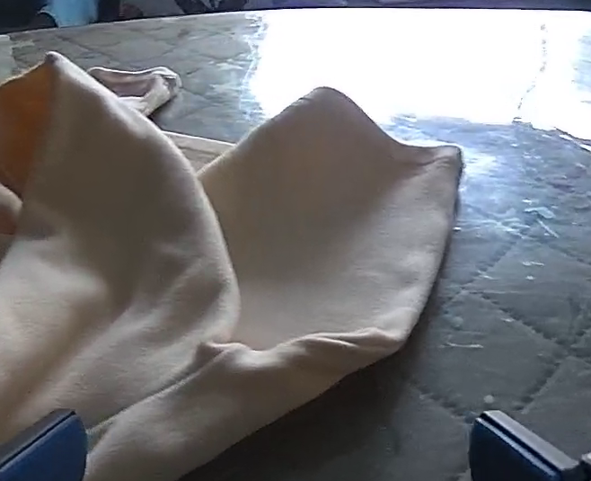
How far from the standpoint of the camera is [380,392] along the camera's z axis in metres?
0.233

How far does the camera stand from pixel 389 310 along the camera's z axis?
0.831 feet

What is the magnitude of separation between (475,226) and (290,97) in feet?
0.587

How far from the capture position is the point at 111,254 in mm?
254

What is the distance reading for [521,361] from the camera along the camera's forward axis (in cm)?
24.2

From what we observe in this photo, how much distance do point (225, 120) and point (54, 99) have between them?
0.157 m

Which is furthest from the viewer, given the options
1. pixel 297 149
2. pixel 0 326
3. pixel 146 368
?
pixel 297 149

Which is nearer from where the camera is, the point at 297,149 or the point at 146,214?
the point at 146,214

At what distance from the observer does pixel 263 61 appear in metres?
0.497

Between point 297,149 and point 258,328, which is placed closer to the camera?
point 258,328

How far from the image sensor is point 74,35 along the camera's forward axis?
58.1 cm

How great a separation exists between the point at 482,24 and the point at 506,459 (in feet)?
1.760

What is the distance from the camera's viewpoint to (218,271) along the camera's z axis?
24.9 cm

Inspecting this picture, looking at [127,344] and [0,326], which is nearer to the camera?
[0,326]

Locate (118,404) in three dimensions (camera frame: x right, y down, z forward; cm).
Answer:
(-5.7, 5.3, 20.6)

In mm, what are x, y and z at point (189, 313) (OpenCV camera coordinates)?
(-38, 26, 235)

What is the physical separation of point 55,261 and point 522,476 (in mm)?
185

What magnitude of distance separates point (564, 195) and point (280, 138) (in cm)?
15.4

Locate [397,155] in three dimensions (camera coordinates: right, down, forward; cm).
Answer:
(5.1, -4.3, 33.3)

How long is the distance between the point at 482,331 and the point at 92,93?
191 mm

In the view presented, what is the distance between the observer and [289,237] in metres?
0.295

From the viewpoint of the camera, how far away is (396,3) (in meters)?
1.750

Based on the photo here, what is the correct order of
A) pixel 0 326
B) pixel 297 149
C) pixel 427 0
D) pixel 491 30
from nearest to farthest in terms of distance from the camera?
pixel 0 326
pixel 297 149
pixel 491 30
pixel 427 0
